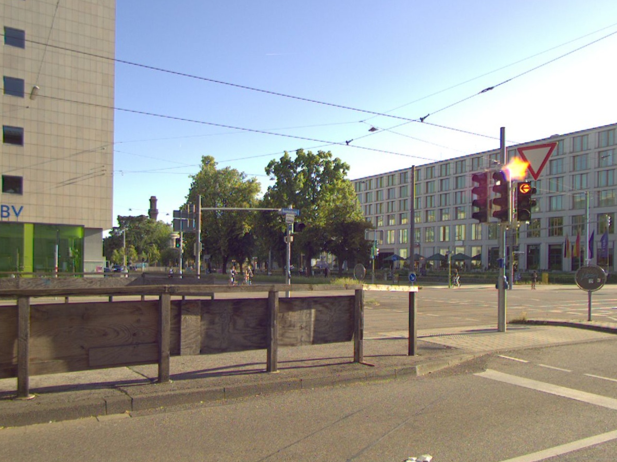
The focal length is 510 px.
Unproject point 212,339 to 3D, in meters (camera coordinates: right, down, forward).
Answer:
(-1.15, 1.25, 6.00)

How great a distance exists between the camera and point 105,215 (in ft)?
125

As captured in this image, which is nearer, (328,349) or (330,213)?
(328,349)

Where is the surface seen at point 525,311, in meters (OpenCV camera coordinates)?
(6.87, 2.49, 16.81)

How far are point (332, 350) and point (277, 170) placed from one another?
5826 centimetres

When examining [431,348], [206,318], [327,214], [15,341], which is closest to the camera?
[15,341]

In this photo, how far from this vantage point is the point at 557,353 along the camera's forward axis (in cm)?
890

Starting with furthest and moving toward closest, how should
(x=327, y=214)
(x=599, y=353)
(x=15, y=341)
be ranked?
1. (x=327, y=214)
2. (x=599, y=353)
3. (x=15, y=341)

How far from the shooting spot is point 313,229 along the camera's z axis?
62.9m

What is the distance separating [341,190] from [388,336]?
167 ft

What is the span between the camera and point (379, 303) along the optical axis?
62.9 feet

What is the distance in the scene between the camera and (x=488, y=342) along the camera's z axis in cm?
954

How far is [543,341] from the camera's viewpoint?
1011cm

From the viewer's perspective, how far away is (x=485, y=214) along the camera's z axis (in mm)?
11671

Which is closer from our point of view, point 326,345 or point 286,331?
point 286,331

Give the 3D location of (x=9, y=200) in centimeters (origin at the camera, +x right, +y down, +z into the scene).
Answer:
(-2081, -211, 3432)

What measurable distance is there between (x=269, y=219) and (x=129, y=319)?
6494 cm

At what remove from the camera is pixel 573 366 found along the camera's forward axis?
7849 millimetres

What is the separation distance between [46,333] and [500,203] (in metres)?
9.55

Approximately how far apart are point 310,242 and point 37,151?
38.6 m

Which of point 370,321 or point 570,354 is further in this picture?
point 370,321

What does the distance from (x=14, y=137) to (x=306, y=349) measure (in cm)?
4054

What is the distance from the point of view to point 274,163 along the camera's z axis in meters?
65.7
